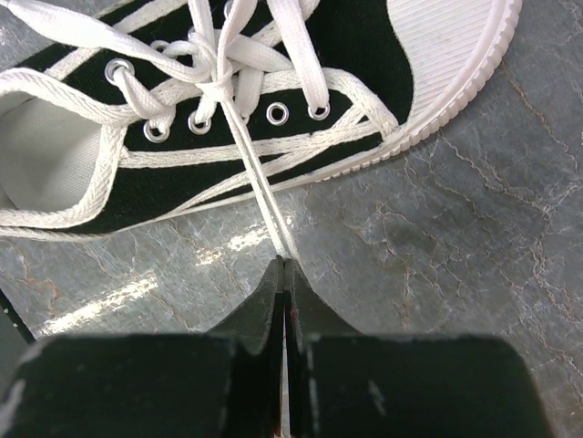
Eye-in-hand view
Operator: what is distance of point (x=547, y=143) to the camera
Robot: roughly 16.5 cm
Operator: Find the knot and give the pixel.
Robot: (x=218, y=84)
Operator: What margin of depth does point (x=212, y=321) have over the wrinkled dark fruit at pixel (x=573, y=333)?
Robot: can't see any wrinkled dark fruit
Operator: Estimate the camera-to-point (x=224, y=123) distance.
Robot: roughly 12.9 cm
